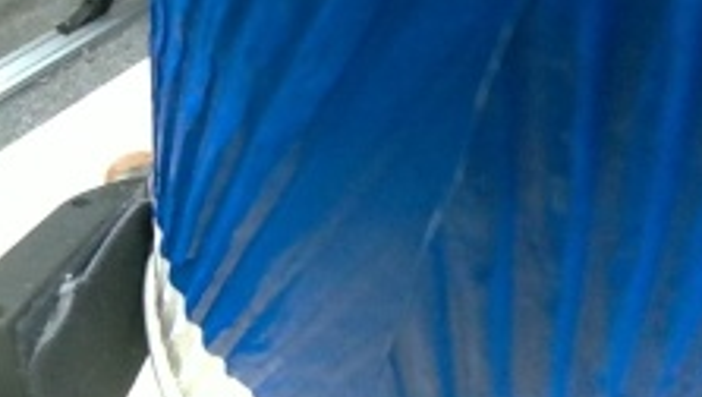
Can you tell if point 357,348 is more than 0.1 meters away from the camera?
No.

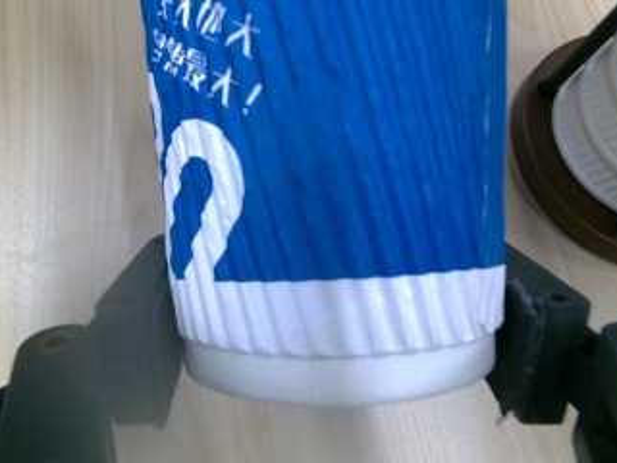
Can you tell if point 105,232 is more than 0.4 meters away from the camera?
No.

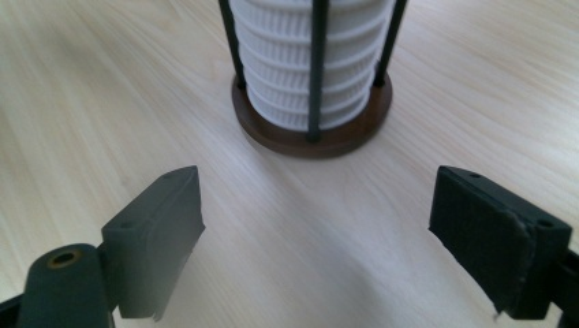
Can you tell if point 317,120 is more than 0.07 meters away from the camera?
Yes.

